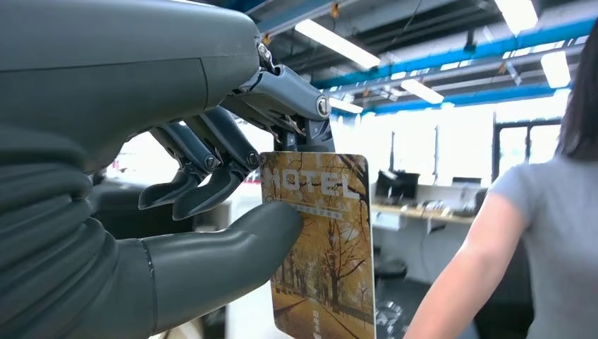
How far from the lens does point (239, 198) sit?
41.8 cm
